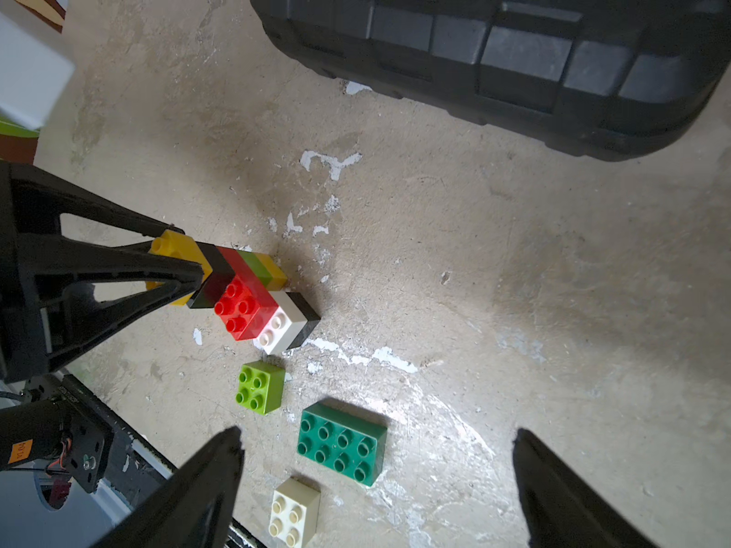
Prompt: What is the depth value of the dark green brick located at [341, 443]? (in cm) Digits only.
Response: 22

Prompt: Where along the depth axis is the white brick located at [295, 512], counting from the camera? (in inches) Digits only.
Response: 9

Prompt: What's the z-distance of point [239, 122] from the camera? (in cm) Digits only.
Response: 31

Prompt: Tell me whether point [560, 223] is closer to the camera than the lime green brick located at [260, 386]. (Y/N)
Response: Y

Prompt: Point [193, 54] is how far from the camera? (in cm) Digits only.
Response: 35

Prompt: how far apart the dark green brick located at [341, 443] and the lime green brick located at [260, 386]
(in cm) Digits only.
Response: 8

